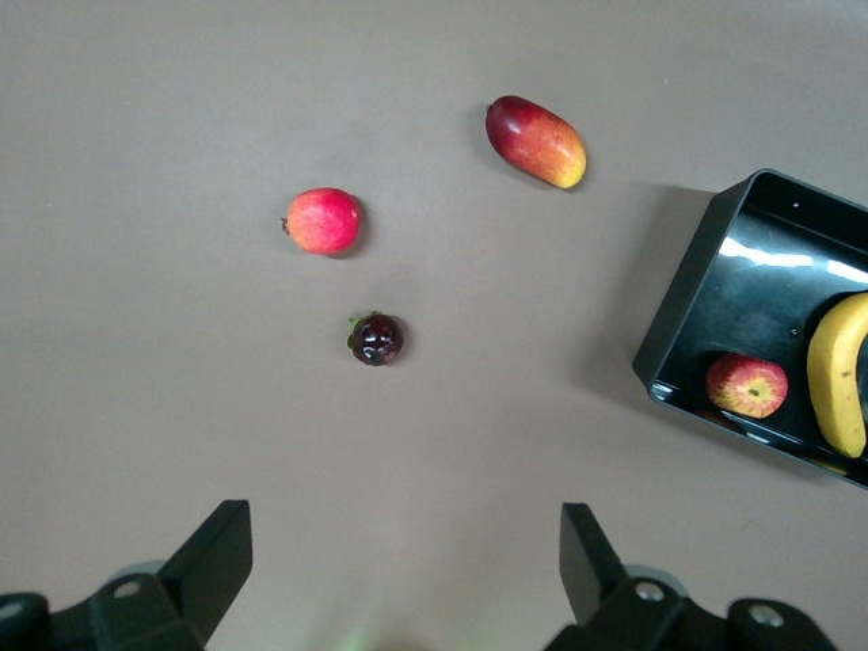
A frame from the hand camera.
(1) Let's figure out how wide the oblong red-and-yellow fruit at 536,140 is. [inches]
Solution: 2.5 inches
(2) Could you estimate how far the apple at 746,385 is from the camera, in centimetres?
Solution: 54.3 centimetres
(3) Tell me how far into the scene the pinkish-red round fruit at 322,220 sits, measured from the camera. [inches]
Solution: 22.0 inches
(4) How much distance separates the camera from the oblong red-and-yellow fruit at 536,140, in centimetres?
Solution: 53.7 centimetres
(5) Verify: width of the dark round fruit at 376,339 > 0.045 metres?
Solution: yep
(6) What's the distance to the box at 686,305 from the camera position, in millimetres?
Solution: 521 millimetres
